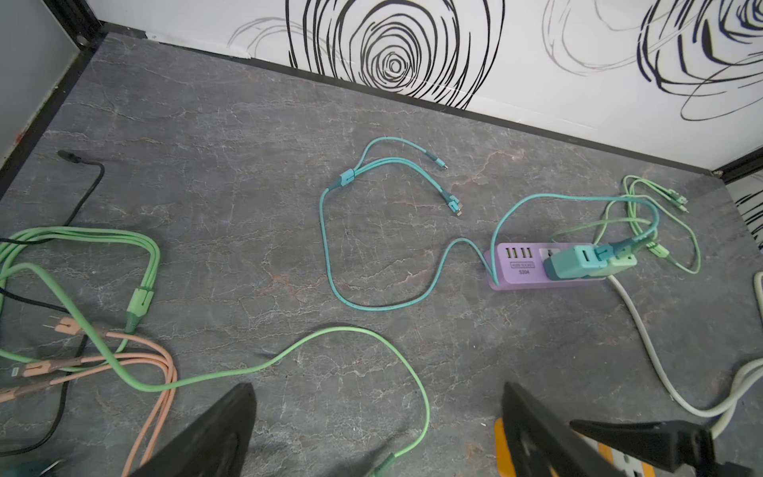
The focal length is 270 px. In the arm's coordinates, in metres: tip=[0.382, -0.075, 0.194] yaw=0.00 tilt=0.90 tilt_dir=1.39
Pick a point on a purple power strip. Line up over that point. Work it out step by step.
Purple power strip: at (520, 259)
Where the gripper would land: (331, 378)
Error right in the image ≈ 0.219 m
Error up in the image ≈ 0.122 m
Image right, in the arm's axes = (cos(yaw), sin(yaw)) = (cos(0.00), sin(0.00)) = (1.000, 0.000)
Image up, in the arm's axes = (-sin(yaw), cos(yaw)) = (0.000, 1.000)
Move = error right × image right + error up × image up = 0.219 × (1.000, 0.000) + 0.122 × (0.000, 1.000) = (0.219, 0.122) m
Goal = tip + move = (0.382, -0.075) + (0.219, 0.122) = (0.601, 0.047) m
Distance to move = √(0.219² + 0.122²) = 0.251 m
Lined up to begin with (within 0.02 m)? 0.251 ≥ 0.02, so no
